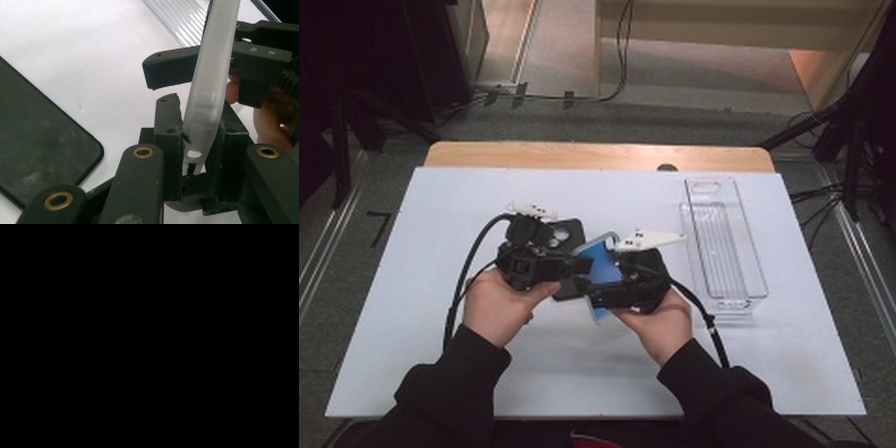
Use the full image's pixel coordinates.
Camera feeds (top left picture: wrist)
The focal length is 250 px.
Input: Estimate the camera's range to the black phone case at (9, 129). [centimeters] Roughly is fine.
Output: 20 cm
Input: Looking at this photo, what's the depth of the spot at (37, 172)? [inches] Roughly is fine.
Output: 8 in
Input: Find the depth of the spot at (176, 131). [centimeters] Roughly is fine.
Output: 8 cm
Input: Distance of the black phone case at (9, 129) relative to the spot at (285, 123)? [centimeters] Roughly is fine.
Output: 21 cm
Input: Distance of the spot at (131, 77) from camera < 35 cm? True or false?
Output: true
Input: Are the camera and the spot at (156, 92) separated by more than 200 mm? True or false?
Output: true
